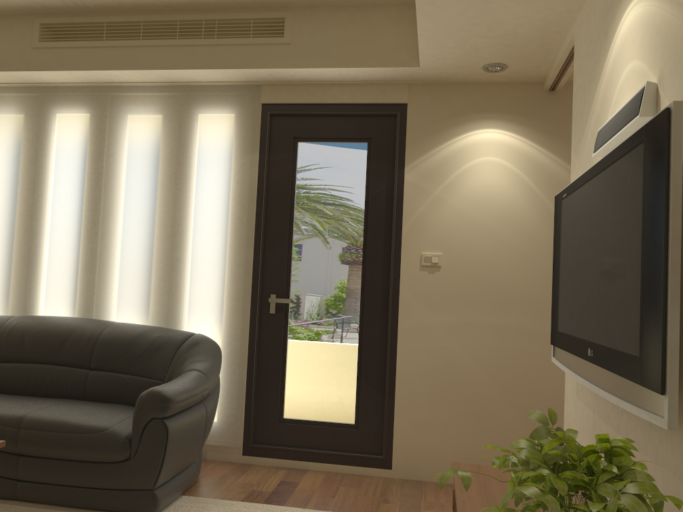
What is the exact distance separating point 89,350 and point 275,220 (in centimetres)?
146

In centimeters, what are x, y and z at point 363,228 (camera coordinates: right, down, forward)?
(15, -19, 406)

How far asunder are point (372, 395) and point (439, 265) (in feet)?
3.16

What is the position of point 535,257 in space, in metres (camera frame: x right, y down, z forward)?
(1.24, 0.01, 3.84)

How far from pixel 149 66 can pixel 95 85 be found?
0.61 meters

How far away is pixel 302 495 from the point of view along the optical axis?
11.5 ft

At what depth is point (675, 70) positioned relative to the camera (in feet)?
5.50

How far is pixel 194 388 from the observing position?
3360 millimetres

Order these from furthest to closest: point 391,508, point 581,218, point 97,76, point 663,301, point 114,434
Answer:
1. point 97,76
2. point 391,508
3. point 114,434
4. point 581,218
5. point 663,301

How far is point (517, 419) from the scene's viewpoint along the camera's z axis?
380 centimetres

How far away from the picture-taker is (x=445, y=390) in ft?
12.7

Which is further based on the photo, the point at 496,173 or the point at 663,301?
the point at 496,173

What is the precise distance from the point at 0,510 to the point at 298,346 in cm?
191

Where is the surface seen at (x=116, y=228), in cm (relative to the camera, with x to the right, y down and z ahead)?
(-160, -20, 428)

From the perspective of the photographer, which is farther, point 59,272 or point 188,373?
point 59,272

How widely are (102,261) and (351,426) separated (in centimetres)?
210

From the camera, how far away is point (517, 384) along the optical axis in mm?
3817

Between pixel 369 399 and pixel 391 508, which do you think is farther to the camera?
pixel 369 399

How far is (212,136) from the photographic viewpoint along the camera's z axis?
13.8ft

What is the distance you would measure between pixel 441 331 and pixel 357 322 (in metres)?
0.57

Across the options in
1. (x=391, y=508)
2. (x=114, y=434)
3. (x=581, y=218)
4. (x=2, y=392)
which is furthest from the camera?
(x=2, y=392)

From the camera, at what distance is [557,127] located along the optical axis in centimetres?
387

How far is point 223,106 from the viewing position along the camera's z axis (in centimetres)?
421
